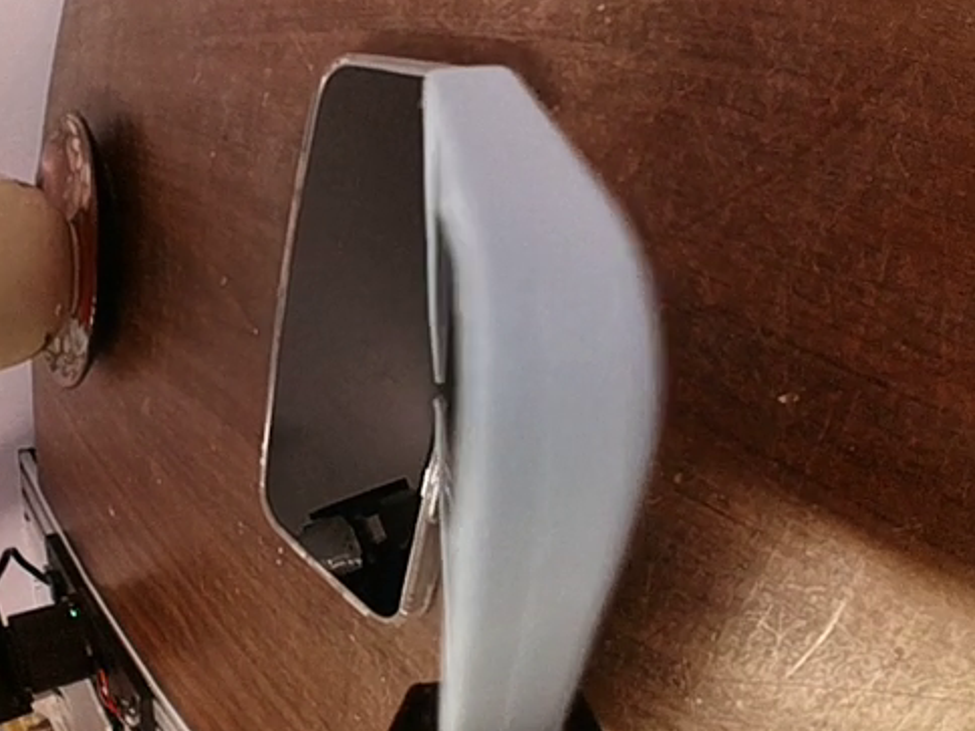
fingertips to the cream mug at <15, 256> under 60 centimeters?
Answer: yes
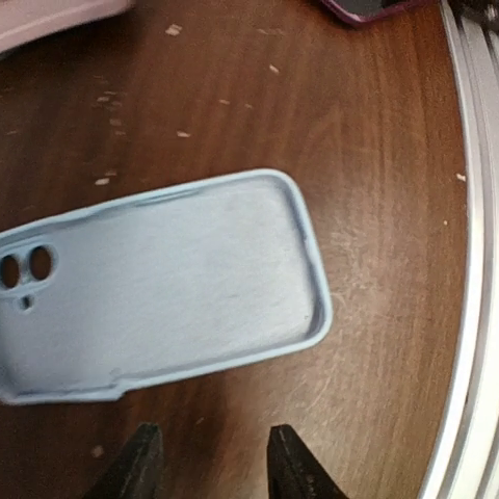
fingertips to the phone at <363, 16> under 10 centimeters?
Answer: no
